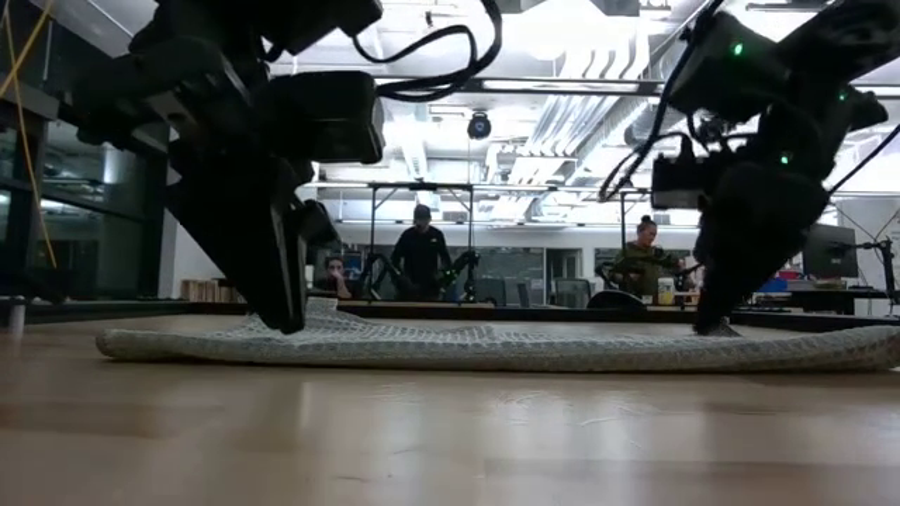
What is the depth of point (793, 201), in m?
0.265
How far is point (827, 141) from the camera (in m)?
0.330
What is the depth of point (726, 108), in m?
0.350
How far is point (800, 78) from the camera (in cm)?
34.5
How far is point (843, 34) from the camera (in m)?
0.323
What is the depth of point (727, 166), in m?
0.285
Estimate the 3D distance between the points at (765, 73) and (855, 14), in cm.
7.1
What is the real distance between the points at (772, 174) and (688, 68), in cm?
12.1
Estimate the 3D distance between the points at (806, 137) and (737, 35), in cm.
8.8
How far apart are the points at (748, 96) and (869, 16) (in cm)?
9.4
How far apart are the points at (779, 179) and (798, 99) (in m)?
0.117
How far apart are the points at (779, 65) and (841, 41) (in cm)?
4.4
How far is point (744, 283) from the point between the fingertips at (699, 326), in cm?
4.5
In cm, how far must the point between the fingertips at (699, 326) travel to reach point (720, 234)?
7.2
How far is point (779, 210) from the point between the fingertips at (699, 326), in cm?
10.0
